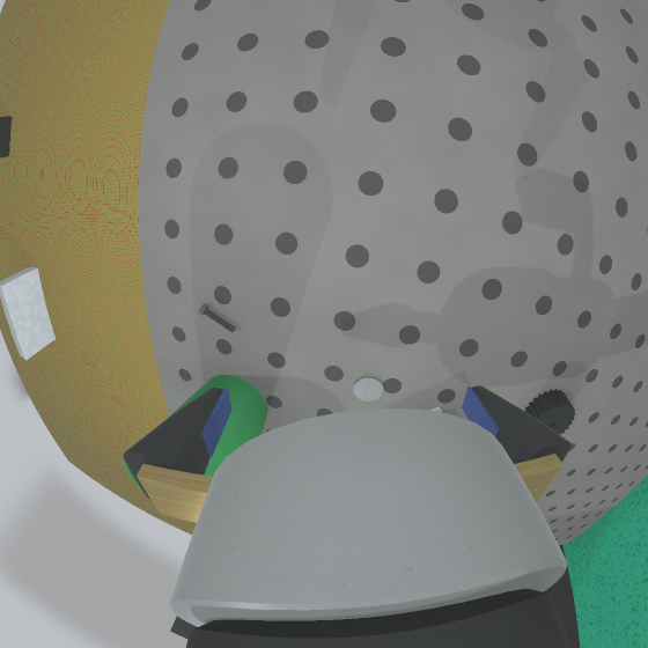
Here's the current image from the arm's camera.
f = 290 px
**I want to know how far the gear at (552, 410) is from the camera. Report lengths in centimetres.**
16.4 centimetres

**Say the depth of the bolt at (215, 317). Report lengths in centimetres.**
19.4 centimetres

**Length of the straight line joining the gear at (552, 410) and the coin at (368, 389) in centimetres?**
14.6 centimetres

